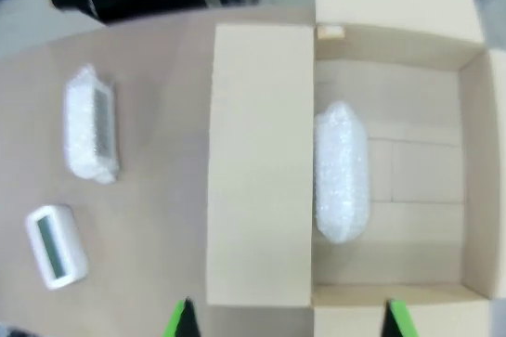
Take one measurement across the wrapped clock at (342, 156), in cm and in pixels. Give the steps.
Real span ≈ 17.7 cm
Edges: (342, 102), (342, 242)
Span in the image = 242 − 102 = 140 px
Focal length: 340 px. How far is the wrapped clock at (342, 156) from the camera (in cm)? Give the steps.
Distance from the camera = focal length × real span ÷ span in the image = 340 × 17.7 ÷ 140 = 43.0 cm
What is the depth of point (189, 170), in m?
0.50
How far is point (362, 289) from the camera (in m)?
0.47
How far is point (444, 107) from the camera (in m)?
0.47
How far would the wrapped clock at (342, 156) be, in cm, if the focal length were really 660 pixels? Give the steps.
Distance from the camera = focal length × real span ÷ span in the image = 660 × 17.7 ÷ 140 = 83.4 cm
